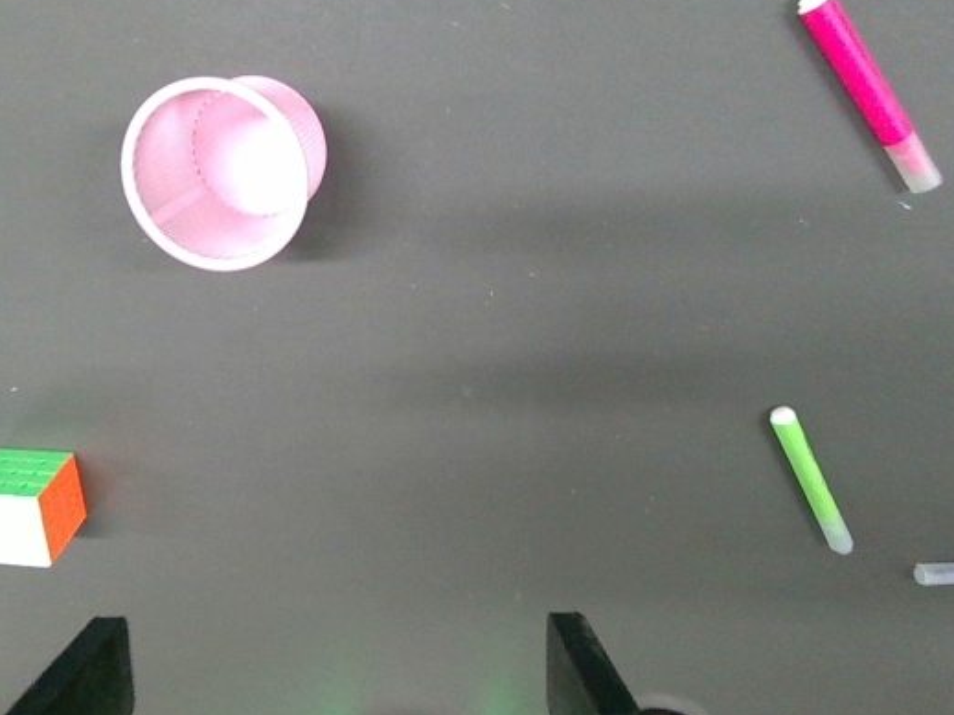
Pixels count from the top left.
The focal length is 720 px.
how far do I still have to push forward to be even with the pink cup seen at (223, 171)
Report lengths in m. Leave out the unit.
0.278
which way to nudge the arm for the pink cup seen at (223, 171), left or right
left
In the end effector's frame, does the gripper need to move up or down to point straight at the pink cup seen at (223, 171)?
up
